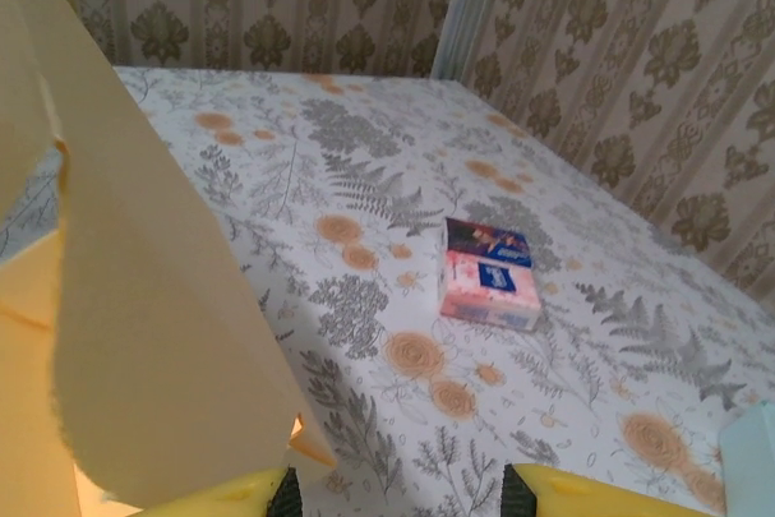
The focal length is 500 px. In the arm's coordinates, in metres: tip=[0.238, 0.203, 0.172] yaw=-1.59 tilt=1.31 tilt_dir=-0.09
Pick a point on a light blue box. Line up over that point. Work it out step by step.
Light blue box: pixel (760, 446)
Spot straight below the gripper: below the picture
Offset right in the picture: about 0.262 m
Offset up in the picture: about 0.123 m
Picture right, in the arm's axes = (cos(yaw), sin(yaw)) = (cos(-1.59), sin(-1.59)) = (-0.019, -1.000)
Picture up, in the arm's axes = (-sin(yaw), cos(yaw)) = (1.000, -0.019)
Move = offset right * picture right + offset up * picture up = 0.262 * (-0.019, -1.000) + 0.123 * (1.000, -0.019) = (0.118, -0.264) m
Target = tip + move = (0.238, 0.203) + (0.118, -0.264) = (0.356, -0.061) m
Distance to move = sqrt(0.118^2 + (-0.264)^2) = 0.289 m
Already lined up (within 0.02 m)? 0.289 >= 0.02, so no
